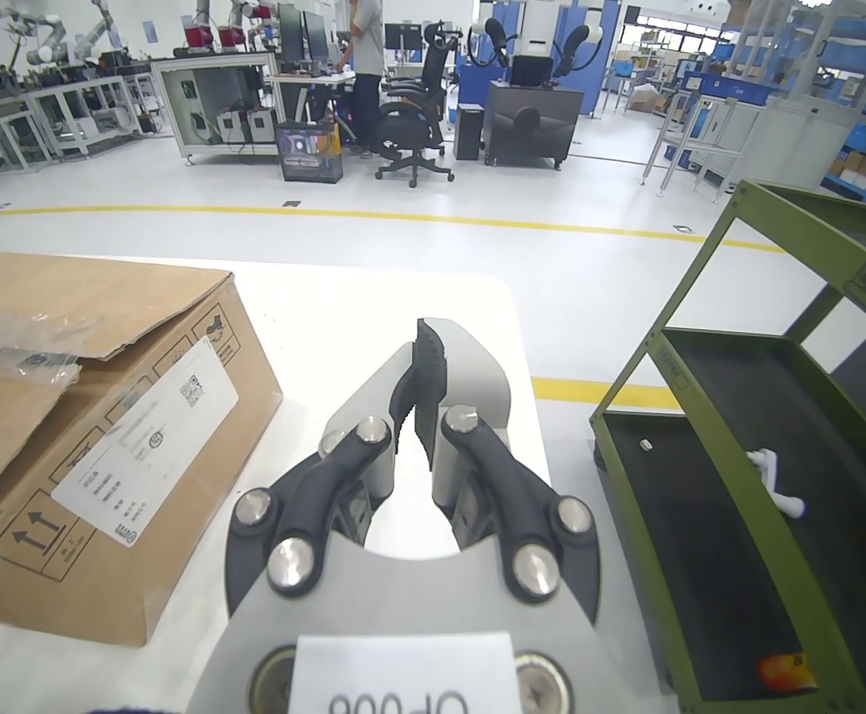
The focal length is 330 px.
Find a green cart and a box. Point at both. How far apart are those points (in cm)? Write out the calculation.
Green cart: at (710, 406), depth: about 55.8 cm
Box: at (135, 420), depth: about 19.7 cm
Gap in the image plane: about 70.9 cm
Depth gap = 55.8 - 19.7 = 36.1 cm
Distance = sqrt(gap in the image plane^2 + depth gap^2) = sqrt(70.9^2 + 36.1^2) = 79.6 cm
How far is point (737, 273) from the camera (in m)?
1.86
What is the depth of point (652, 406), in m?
1.11
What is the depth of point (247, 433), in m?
0.31
